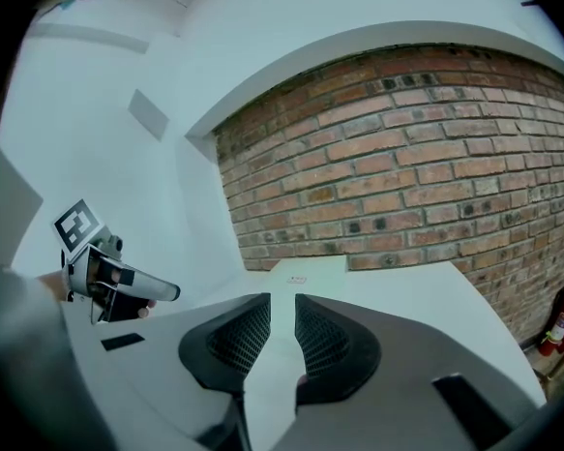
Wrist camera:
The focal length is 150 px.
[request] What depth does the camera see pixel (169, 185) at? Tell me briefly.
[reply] The picture puts pixel (169, 185) at a depth of 48.2 cm.
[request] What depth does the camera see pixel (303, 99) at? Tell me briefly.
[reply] The picture puts pixel (303, 99) at a depth of 39.0 cm.
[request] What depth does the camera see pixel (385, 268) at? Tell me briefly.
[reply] The picture puts pixel (385, 268) at a depth of 39.1 cm.
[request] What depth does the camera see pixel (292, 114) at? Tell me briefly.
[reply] The picture puts pixel (292, 114) at a depth of 42.1 cm.
